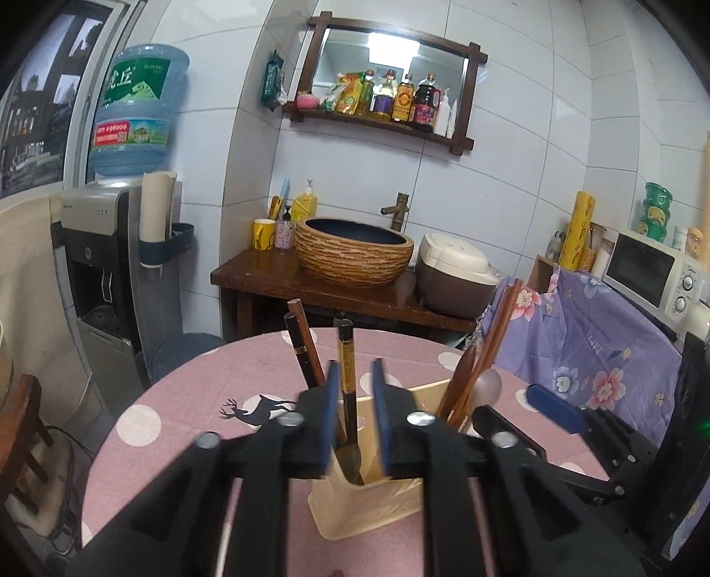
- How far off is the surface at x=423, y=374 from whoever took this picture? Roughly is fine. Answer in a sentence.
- The surface at x=423, y=374 lies at roughly 19 inches from the camera.
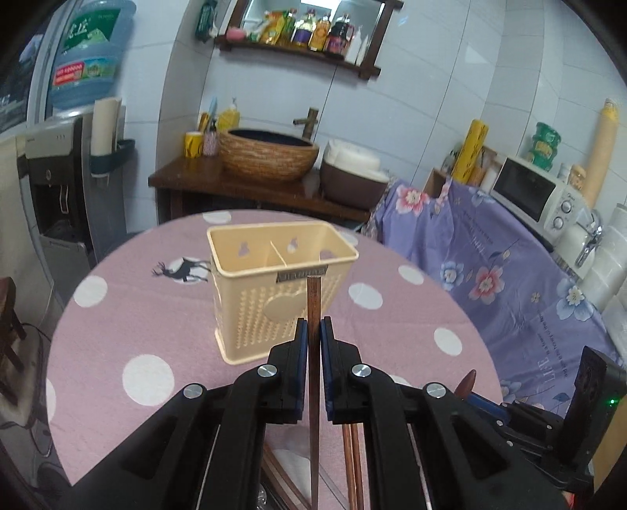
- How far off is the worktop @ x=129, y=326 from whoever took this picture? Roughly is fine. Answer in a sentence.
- The worktop @ x=129, y=326 lies at roughly 10 inches from the camera.
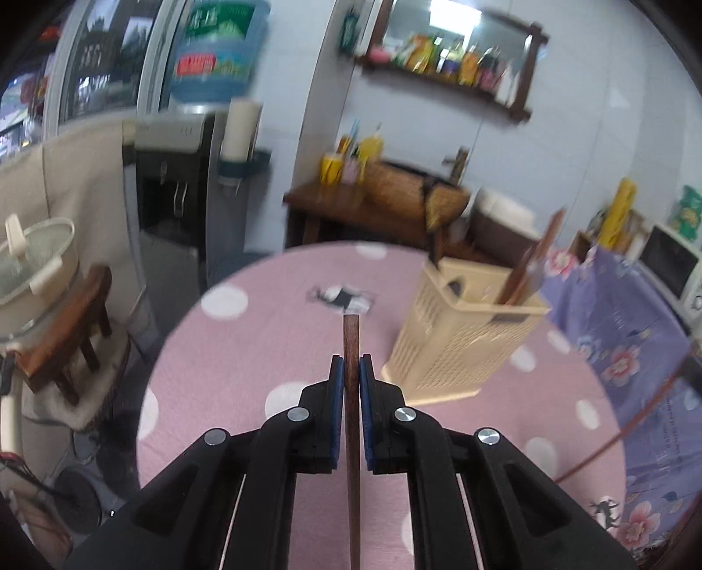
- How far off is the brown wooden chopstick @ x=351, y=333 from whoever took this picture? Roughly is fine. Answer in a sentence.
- The brown wooden chopstick @ x=351, y=333 lies at roughly 5 inches from the camera.
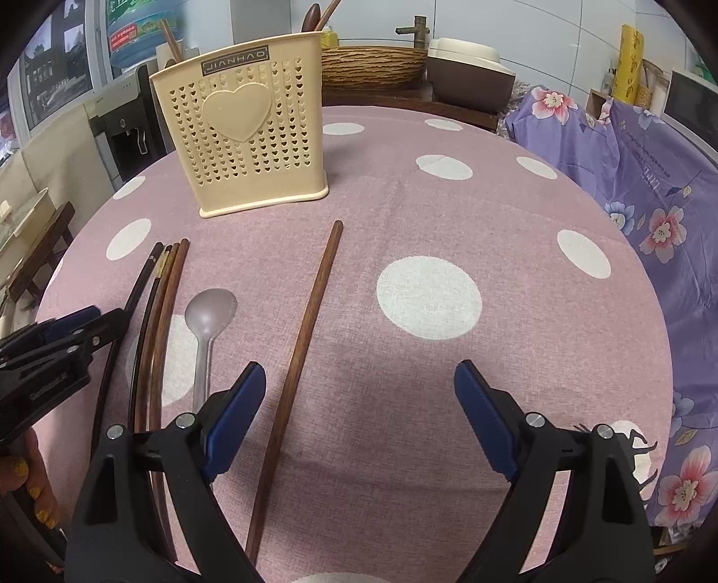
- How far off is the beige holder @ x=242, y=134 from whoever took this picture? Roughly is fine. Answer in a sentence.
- The beige holder @ x=242, y=134 lies at roughly 7 inches from the camera.
